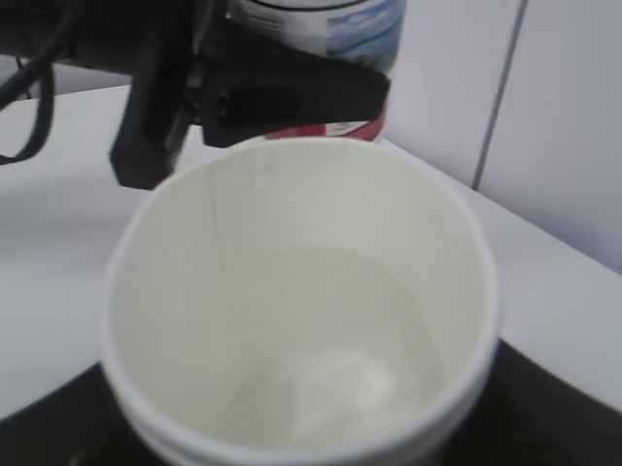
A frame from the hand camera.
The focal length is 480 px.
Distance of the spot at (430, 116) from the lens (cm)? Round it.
43cm

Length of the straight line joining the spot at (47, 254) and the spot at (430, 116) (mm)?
324mm

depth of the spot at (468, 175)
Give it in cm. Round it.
41cm

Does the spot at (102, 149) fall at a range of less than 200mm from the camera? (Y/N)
N

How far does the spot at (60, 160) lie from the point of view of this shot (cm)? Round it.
46cm

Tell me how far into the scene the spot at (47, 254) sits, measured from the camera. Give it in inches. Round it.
13in

